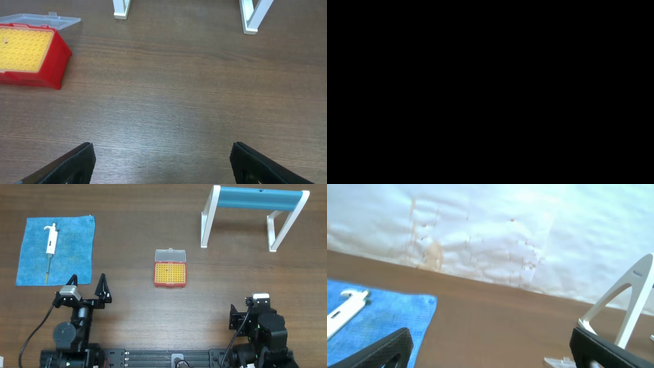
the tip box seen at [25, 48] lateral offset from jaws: Left: 21 cm.
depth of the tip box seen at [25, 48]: 25 cm.
